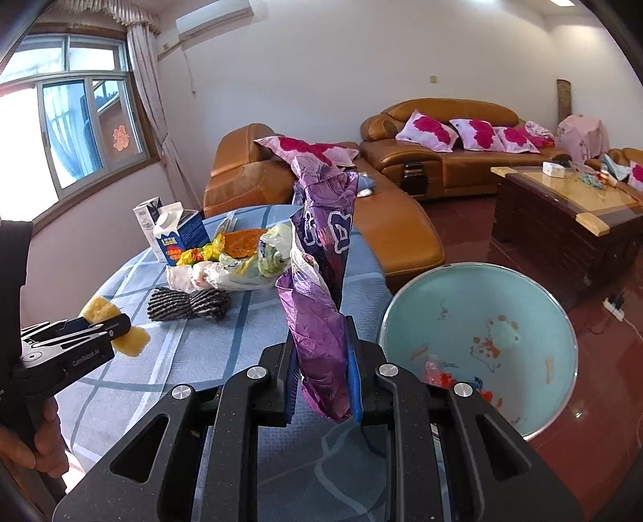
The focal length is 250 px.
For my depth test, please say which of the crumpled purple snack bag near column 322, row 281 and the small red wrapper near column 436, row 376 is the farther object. small red wrapper
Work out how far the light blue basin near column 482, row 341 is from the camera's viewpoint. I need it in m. 0.302
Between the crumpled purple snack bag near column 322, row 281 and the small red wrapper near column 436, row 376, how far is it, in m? 0.293
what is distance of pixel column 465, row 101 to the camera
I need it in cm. 186.4
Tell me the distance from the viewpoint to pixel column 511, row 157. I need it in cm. 150.7
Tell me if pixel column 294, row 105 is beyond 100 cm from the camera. Yes
